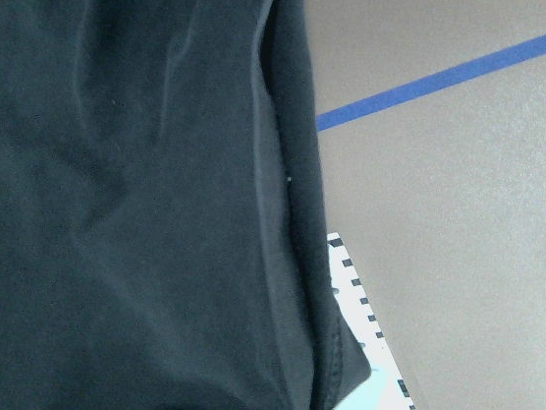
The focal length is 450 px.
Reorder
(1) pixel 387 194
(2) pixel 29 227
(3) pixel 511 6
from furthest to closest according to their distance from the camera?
(1) pixel 387 194, (2) pixel 29 227, (3) pixel 511 6

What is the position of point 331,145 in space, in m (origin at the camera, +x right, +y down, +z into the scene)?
(0.036, -0.037, 0.277)

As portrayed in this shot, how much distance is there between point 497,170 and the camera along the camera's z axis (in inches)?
10.80

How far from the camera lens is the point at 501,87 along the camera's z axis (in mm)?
249

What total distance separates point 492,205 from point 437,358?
0.455ft

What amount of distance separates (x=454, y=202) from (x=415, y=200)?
0.92 inches

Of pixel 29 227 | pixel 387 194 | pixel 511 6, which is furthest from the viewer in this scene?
pixel 387 194

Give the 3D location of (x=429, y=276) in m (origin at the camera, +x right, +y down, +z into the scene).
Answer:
(0.110, 0.050, 0.321)

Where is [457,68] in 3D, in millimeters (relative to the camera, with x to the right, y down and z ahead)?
(99, -74, 246)

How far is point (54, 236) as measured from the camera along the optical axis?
0.822ft

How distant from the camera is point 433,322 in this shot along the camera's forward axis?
1.118ft

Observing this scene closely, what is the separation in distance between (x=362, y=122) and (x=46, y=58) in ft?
0.584

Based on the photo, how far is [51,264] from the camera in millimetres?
254

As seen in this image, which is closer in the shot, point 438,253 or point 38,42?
point 38,42

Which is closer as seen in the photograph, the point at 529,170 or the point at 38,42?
the point at 38,42

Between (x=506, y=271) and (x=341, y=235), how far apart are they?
0.373 ft

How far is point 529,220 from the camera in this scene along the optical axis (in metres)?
0.289

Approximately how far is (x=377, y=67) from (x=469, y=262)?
150mm

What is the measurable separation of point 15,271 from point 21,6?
146 mm

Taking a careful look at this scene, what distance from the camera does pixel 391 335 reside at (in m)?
0.352

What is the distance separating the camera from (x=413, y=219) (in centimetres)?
29.9

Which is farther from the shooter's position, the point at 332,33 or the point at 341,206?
the point at 341,206

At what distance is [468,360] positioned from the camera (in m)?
0.355
